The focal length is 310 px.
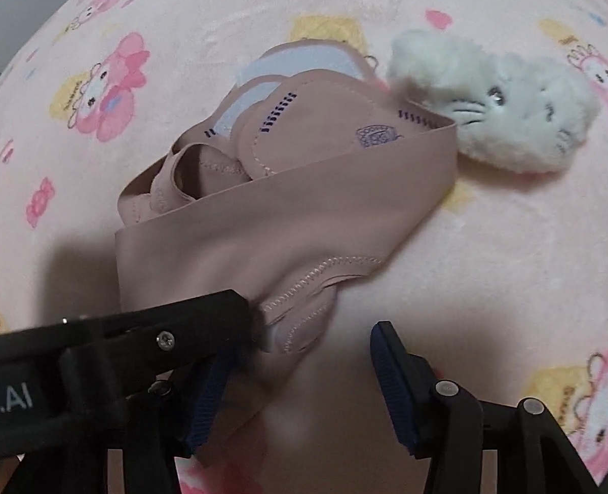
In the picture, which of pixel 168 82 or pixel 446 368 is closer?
pixel 446 368

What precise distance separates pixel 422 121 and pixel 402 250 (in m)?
0.052

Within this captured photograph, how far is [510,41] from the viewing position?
0.403 feet

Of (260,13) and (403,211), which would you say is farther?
(260,13)

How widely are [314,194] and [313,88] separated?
0.058 metres

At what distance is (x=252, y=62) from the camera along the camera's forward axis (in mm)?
143

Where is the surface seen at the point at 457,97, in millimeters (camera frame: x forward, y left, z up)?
(94, -56, 55)

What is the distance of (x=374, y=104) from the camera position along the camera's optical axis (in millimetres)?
123

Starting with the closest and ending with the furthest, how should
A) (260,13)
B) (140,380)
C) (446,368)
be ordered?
(140,380) → (446,368) → (260,13)

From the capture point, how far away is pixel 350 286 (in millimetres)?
113

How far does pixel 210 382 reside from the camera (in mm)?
82

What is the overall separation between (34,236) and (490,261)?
0.799ft

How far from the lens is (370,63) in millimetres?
133

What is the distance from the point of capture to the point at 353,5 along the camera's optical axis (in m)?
0.140

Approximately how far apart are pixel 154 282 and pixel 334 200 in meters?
0.070

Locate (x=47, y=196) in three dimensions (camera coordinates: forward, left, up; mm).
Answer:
(146, 162, 32)

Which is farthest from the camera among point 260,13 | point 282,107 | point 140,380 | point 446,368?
point 260,13

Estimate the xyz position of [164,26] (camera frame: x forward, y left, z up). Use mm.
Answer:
(162, 97, 155)

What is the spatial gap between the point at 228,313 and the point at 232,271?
0.055 feet

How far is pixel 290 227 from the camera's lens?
0.333 feet

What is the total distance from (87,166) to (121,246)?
8.9cm

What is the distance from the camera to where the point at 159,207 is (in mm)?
106

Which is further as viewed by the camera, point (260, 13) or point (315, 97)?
point (260, 13)
